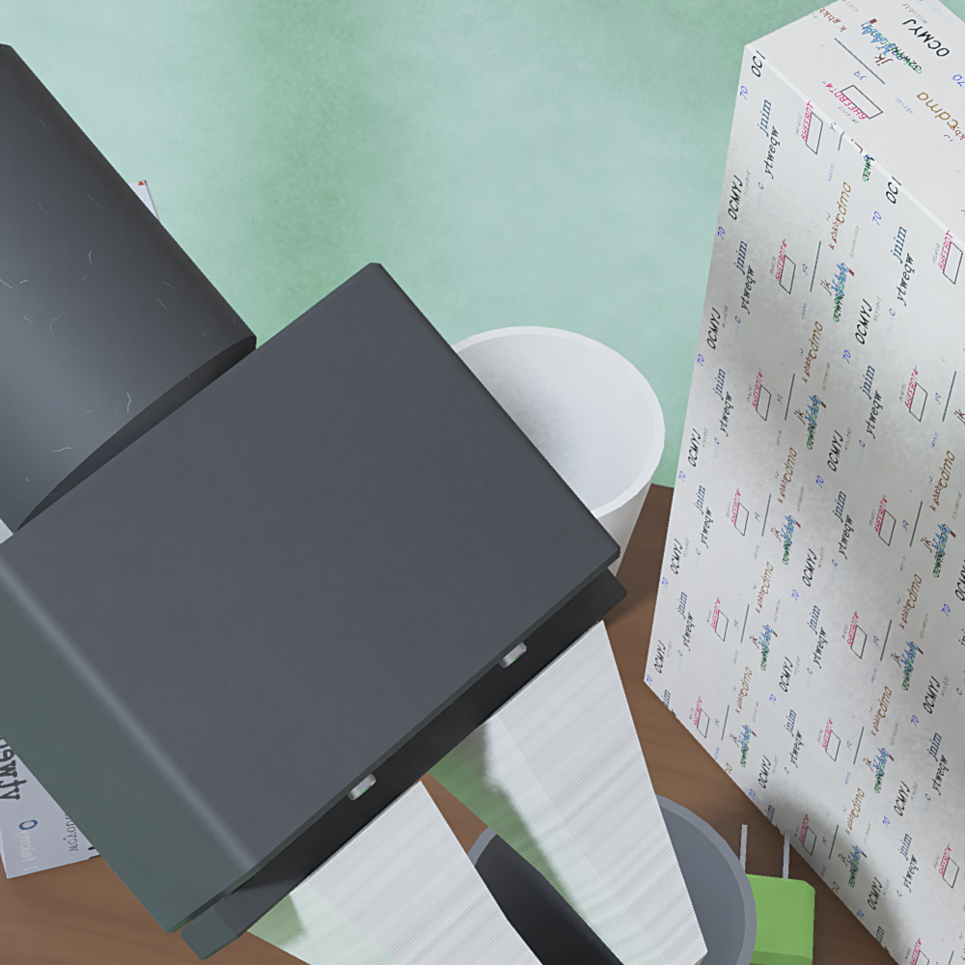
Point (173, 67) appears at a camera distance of 141.2 centimeters.
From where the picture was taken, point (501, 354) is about 94.7 centimeters away.
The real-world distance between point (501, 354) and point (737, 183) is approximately 17.2 centimeters.
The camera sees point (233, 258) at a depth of 150.2 centimeters.
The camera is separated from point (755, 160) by 77.8 centimeters.
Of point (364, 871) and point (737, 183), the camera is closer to point (364, 871).
